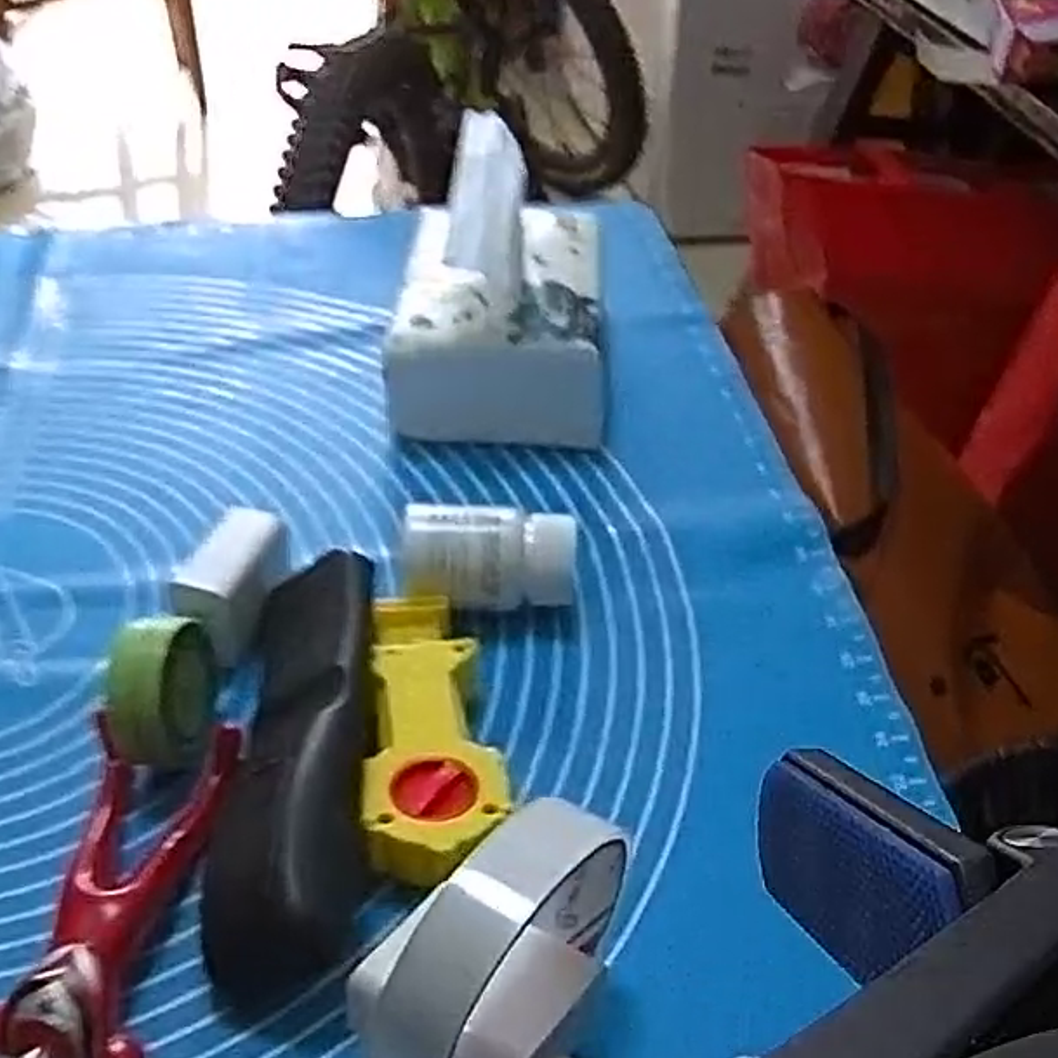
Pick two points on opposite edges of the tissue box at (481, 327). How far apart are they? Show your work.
Physical size ≈ 8.8 cm
Edge pixels: (390, 327), (601, 327)
Size in pixels = 601 - 390 = 211 px
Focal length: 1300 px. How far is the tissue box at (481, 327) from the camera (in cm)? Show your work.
Depth = focal length · physical size / size in pixels = 1300 · 8.8 / 211 = 54.2 cm
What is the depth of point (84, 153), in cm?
212.2
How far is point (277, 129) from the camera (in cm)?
220.3
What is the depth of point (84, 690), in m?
0.447
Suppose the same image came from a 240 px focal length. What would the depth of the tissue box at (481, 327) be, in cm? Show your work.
Depth = focal length · physical size / size in pixels = 240 · 8.8 / 211 = 10.0 cm
